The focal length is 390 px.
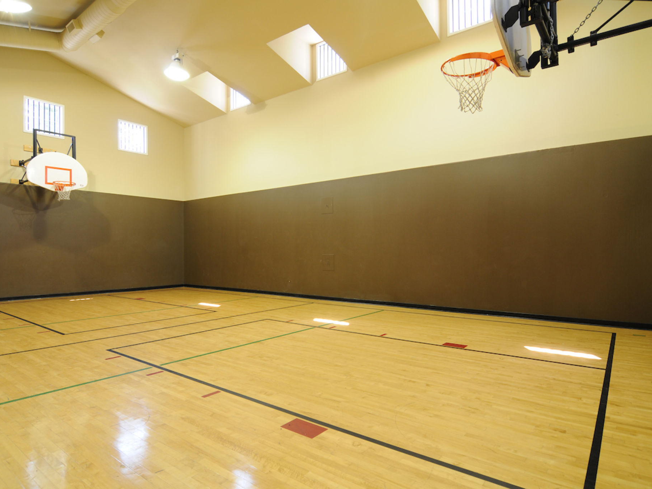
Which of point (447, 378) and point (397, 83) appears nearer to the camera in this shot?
point (447, 378)

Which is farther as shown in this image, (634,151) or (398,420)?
(634,151)

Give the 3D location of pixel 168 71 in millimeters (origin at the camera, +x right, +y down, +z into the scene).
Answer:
(-2867, -3152, 7112)

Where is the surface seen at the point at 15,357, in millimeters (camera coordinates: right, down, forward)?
(-2761, 1004, 3459)

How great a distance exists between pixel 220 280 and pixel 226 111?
4.02 meters

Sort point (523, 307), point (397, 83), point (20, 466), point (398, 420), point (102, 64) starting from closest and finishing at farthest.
point (20, 466), point (398, 420), point (523, 307), point (397, 83), point (102, 64)

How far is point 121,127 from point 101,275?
3.43m

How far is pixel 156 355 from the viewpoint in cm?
351

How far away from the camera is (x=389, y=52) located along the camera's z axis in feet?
21.0

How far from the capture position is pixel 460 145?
5813mm

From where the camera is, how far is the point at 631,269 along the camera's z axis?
453 centimetres

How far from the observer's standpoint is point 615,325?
4624mm

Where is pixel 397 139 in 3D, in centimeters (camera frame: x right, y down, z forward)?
(118, -174, 645)

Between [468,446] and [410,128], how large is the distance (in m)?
5.33

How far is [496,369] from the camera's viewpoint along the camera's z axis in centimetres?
302

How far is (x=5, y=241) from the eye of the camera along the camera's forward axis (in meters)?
7.35

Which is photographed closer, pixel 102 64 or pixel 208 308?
pixel 208 308

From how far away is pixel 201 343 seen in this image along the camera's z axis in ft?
13.0

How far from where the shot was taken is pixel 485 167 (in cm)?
556

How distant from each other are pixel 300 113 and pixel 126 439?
690cm

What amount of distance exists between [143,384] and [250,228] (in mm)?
6103

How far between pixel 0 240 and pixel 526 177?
9.04 metres

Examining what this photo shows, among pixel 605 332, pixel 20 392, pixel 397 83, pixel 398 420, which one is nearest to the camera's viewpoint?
pixel 398 420
